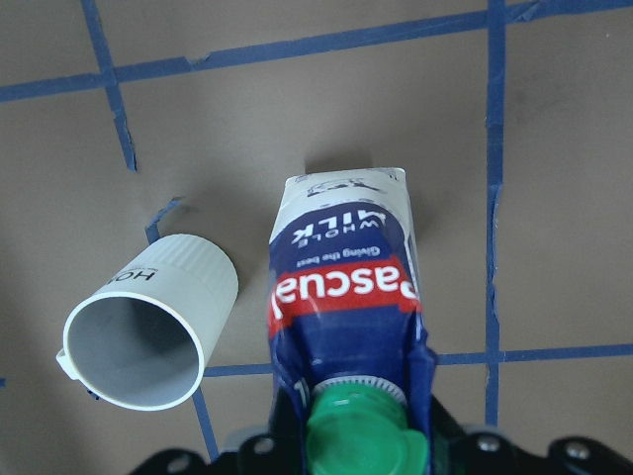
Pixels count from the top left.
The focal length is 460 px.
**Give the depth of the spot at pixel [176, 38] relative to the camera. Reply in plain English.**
I'd say 28.9 centimetres.

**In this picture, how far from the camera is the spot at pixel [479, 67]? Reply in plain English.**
The camera is 27.9 centimetres from the spot at pixel [479, 67].

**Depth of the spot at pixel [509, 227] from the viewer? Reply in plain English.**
The depth is 31.4 centimetres.

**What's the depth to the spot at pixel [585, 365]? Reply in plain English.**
About 34.9 centimetres from the camera.

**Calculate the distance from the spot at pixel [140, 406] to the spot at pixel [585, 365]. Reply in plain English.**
That's roughly 31.9 centimetres.

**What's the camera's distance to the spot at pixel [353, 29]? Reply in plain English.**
Somewhere near 27.7 centimetres.

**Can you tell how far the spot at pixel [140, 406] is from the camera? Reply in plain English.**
28.3 centimetres.

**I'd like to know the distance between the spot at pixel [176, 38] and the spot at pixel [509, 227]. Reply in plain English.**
25.1 centimetres

